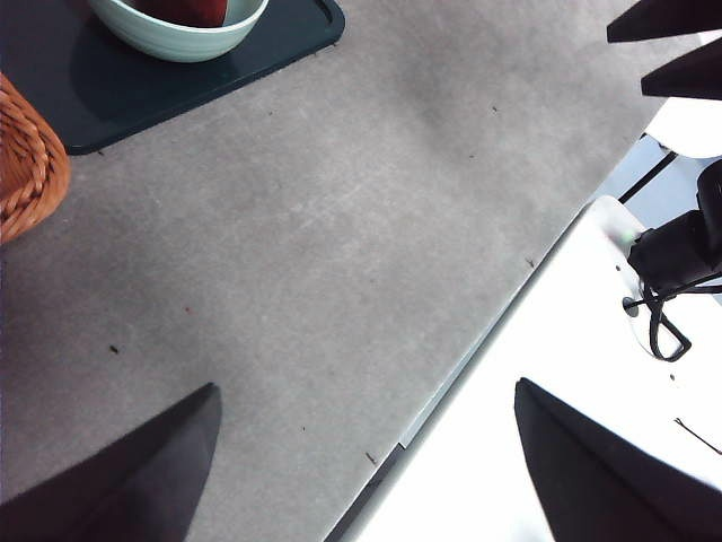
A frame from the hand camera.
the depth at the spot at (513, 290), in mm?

Around 414 mm.

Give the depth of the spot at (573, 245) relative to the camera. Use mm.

Around 466 mm.

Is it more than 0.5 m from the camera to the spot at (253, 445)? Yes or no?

No.

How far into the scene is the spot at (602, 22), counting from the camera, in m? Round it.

Around 0.66 m.

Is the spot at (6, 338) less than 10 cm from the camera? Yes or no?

No.

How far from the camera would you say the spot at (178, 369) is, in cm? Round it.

Around 28 cm.

